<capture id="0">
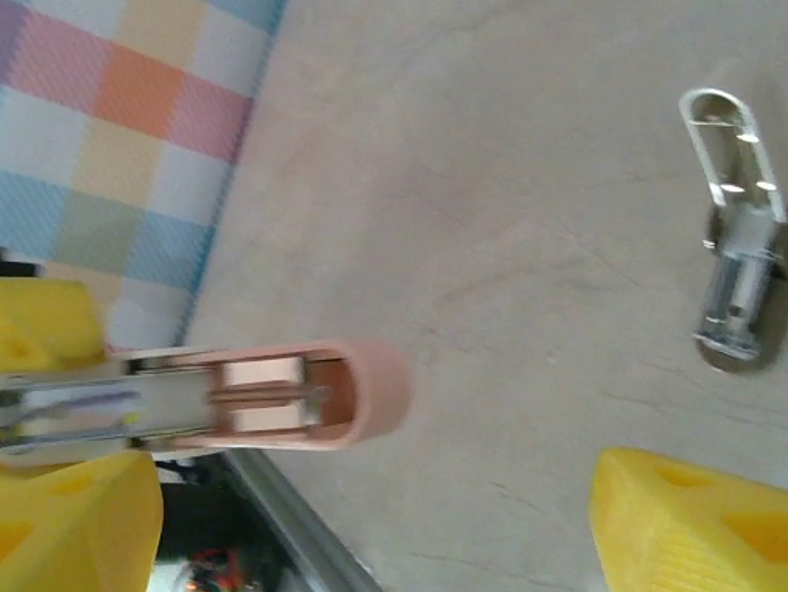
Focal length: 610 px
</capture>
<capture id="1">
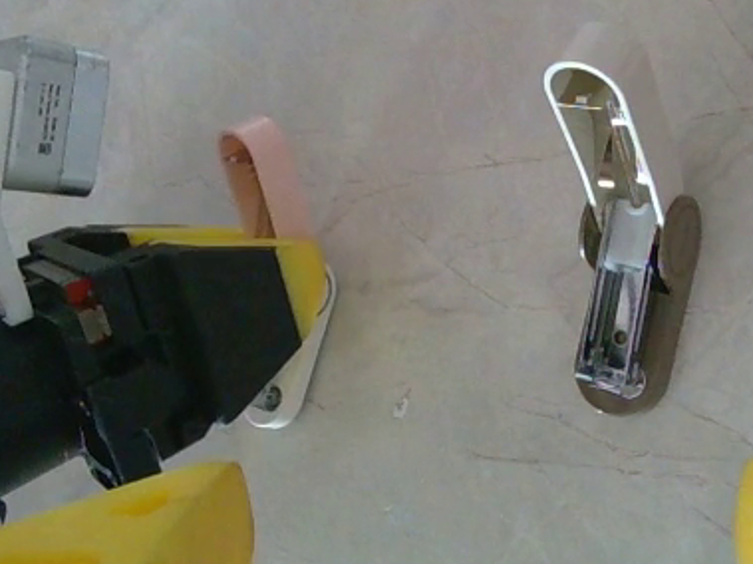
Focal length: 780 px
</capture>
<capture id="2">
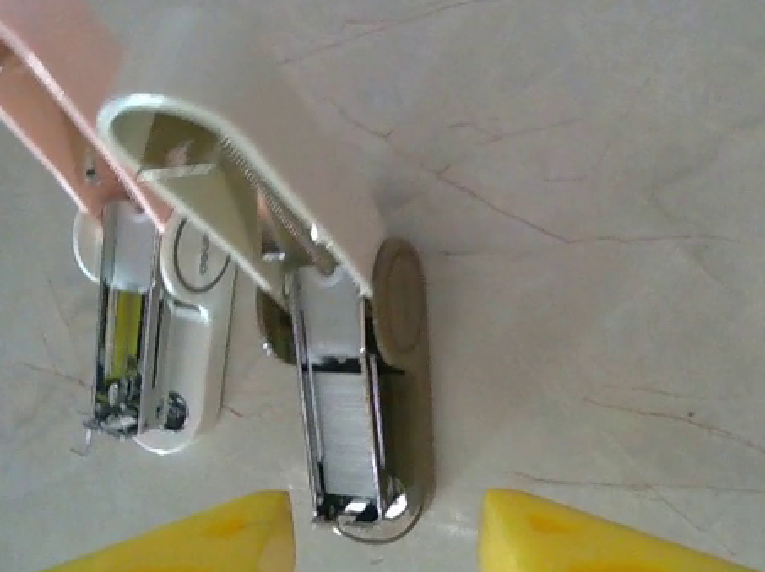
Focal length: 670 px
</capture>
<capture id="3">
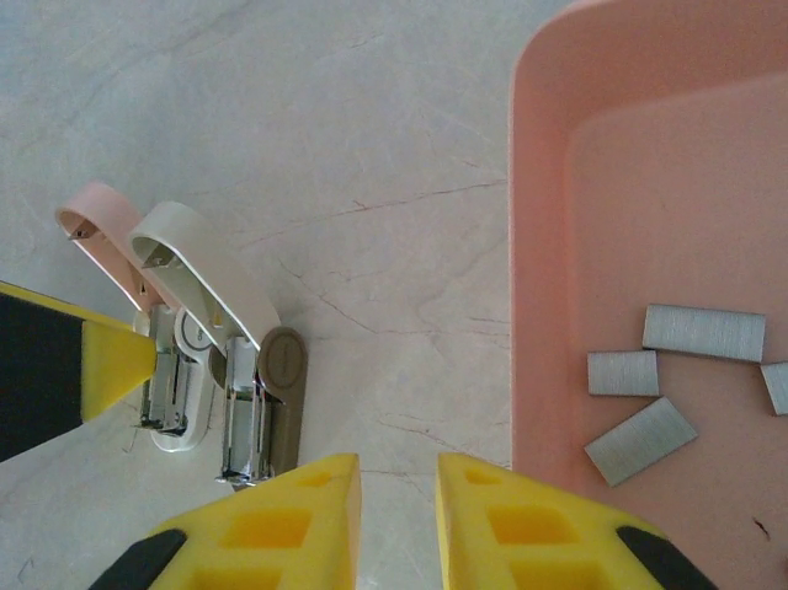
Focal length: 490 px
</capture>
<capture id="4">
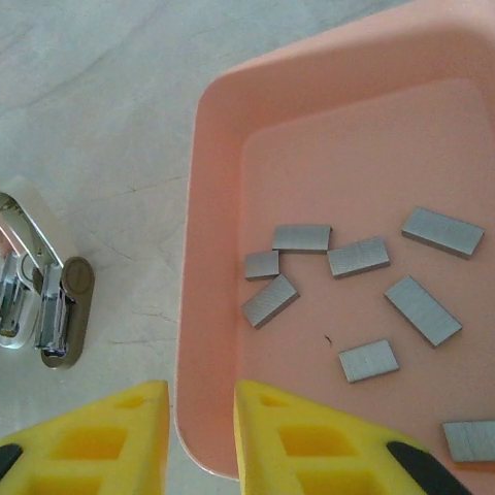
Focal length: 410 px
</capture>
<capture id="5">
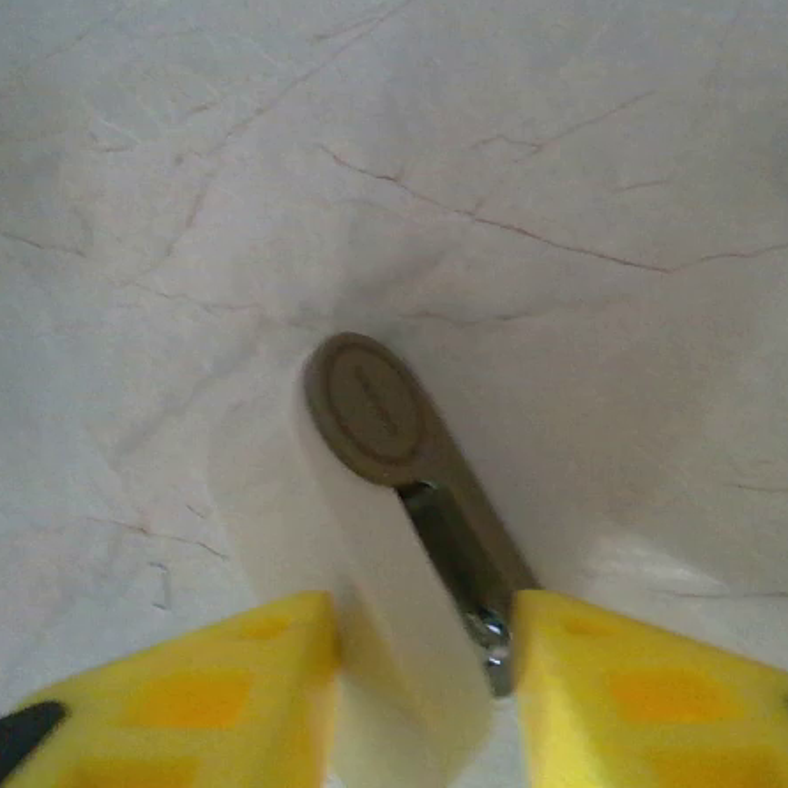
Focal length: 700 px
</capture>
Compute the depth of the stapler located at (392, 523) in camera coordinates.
9.9 centimetres
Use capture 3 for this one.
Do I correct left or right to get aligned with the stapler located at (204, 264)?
Left
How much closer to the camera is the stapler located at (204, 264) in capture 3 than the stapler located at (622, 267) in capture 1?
7.2 centimetres
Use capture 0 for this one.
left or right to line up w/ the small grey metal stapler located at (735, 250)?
Right
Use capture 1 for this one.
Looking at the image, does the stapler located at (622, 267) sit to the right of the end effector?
Yes
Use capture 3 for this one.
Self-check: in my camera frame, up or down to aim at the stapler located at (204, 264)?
Up
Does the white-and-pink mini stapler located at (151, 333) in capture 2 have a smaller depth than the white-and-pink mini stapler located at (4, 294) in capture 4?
Yes
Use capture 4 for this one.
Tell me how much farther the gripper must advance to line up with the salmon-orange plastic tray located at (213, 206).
11.8 centimetres
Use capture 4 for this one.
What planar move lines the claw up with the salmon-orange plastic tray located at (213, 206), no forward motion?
Right by 0.8 centimetres; up by 0.4 centimetres
